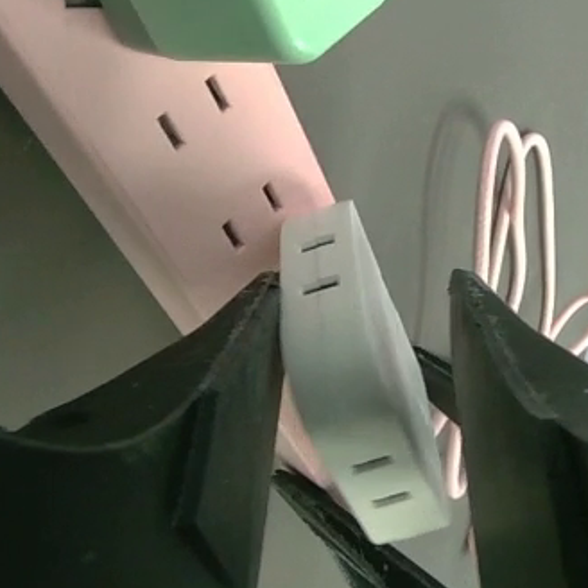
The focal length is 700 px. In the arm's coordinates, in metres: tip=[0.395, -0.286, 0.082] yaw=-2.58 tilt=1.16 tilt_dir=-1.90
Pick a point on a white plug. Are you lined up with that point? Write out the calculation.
White plug: pixel (346, 352)
Where the gripper would land if lowered straight down: (273, 267)
Offset right in the image ≈ -0.022 m (measured parallel to the ground, though from here the point appears right of the landing spot)
Offset up in the image ≈ -0.003 m
Image right, in the arm's axes = (cos(yaw), sin(yaw)) = (cos(-2.58), sin(-2.58)) = (-0.846, -0.533)
Image up, in the arm's axes = (-sin(yaw), cos(yaw)) = (0.533, -0.846)
Move = offset right × image right + offset up × image up = -0.022 × (-0.846, -0.533) + (-0.003) × (0.533, -0.846) = (0.017, 0.014) m
Target = tip + move = (0.395, -0.286) + (0.017, 0.014) = (0.412, -0.272) m
Length of the move = √(0.017² + 0.014²) = 0.022 m
Lined up (within 0.02 m)? 0.022 ≥ 0.02, so no
